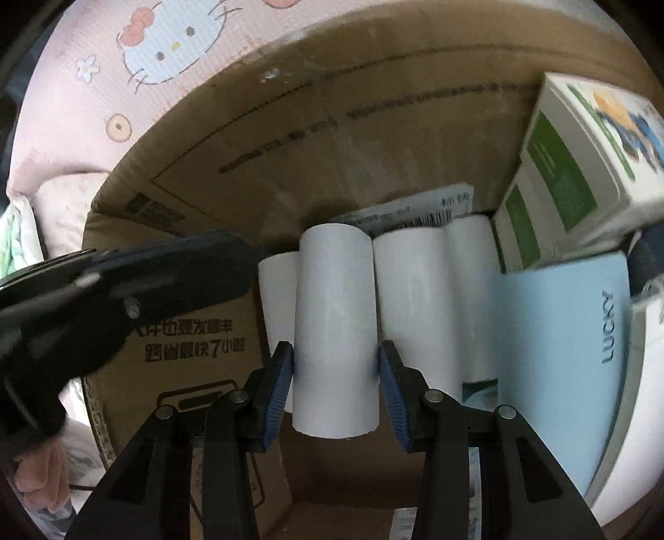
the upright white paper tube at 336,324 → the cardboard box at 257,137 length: 8 cm
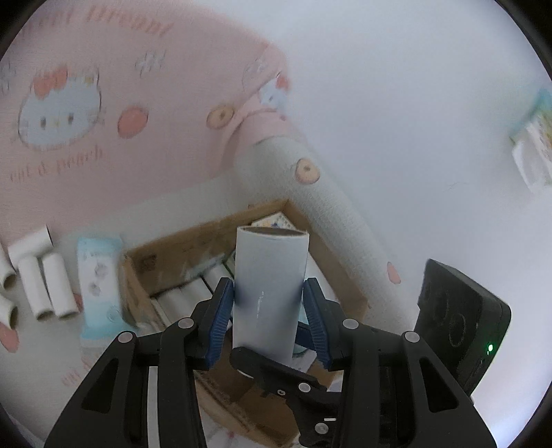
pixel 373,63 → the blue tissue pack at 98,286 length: 73 cm
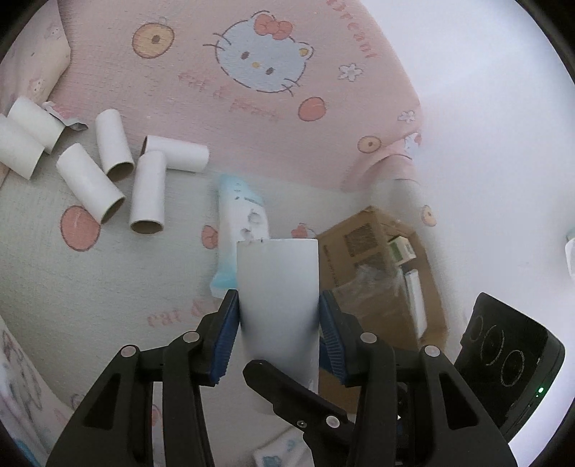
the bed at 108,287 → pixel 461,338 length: 64 cm
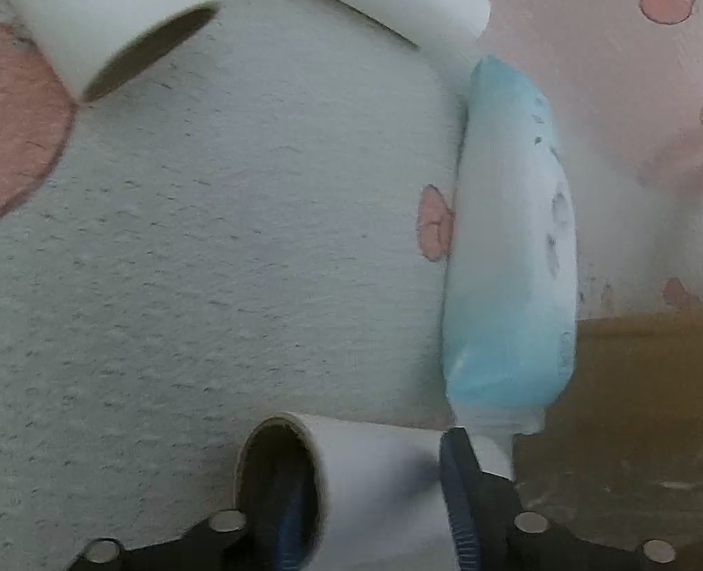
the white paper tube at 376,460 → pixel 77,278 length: 9 cm
